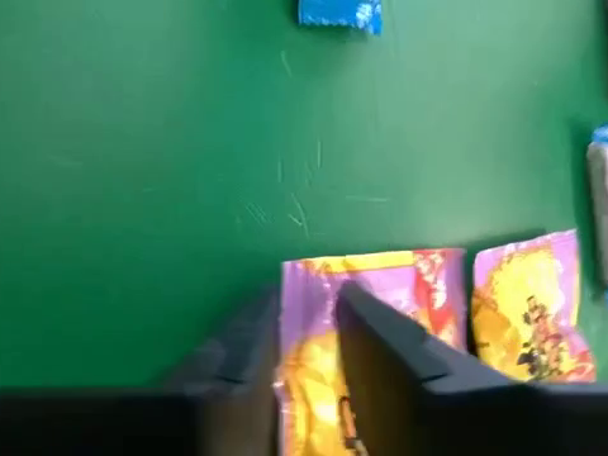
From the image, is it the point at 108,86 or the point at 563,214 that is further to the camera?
the point at 563,214

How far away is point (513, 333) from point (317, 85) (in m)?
0.111

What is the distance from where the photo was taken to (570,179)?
0.207 metres

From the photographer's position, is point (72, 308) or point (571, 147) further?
point (571, 147)

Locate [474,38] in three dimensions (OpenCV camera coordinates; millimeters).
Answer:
(68, -76, 170)

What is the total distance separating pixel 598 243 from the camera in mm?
215

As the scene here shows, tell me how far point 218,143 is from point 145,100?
0.066 feet

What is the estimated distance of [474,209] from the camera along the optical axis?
6.36 inches

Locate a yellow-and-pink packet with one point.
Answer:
(373, 281)

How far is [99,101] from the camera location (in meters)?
0.087

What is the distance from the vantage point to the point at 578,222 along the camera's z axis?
20.9 centimetres

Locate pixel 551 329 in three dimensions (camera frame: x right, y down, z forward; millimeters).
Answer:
(98, 41, 170)

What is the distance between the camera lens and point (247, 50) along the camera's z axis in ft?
0.359

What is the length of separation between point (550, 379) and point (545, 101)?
123 millimetres

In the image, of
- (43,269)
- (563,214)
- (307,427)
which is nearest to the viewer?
(43,269)

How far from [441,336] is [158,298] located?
8.6 cm

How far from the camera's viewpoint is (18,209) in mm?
77

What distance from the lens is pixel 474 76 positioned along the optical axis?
0.168 metres
